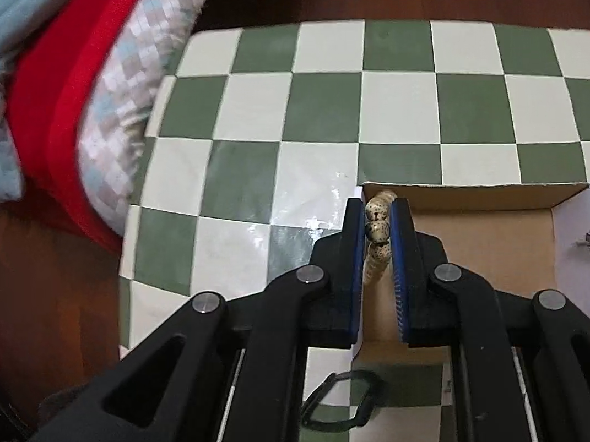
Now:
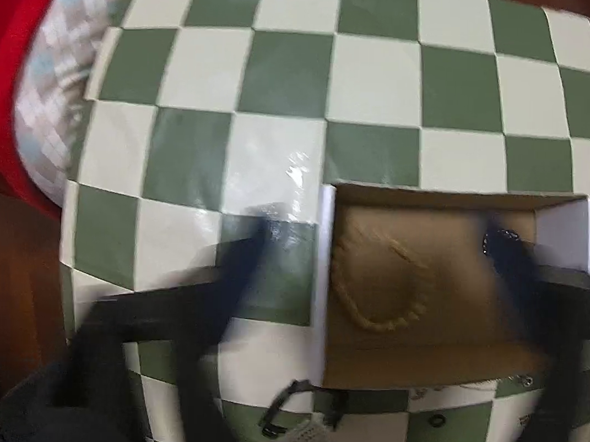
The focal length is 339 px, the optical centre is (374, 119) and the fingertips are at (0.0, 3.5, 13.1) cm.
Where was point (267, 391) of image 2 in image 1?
[310, 385]
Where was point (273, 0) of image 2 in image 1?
[307, 46]
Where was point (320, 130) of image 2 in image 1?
[354, 152]
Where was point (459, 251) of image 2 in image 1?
[482, 248]
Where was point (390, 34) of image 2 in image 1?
[409, 67]
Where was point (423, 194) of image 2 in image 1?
[440, 190]
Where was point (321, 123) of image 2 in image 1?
[355, 146]
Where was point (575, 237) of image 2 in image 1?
[584, 222]
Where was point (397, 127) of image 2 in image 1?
[420, 145]
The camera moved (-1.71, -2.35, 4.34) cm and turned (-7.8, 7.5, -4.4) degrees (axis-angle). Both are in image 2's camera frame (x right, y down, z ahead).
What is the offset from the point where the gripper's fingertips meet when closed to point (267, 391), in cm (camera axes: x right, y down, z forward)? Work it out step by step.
In image 1: (310, 385)
Lens distortion: too large to triangulate
Depth by eye ≈ 18.6 cm
Right of the camera ≈ -8.2 cm
Down from the camera ≈ 20.9 cm
From the fingertips = (right, down, depth) - fingertips = (-8.2, 20.9, 18.6) - (0.0, 3.5, 13.1) = (-8.2, 17.4, 5.5) cm
Between the fingers? no
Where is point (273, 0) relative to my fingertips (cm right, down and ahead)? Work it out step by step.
In image 1: (307, 46)
Lens distortion: too large to triangulate
Depth by eye ≈ 29.3 cm
Right of the camera ≈ -9.4 cm
Down from the camera ≈ -11.1 cm
From the fingertips = (right, down, depth) - fingertips = (-9.4, -11.1, 29.3) - (0.0, 3.5, 13.1) = (-9.4, -14.6, 16.2) cm
Between the fingers? no
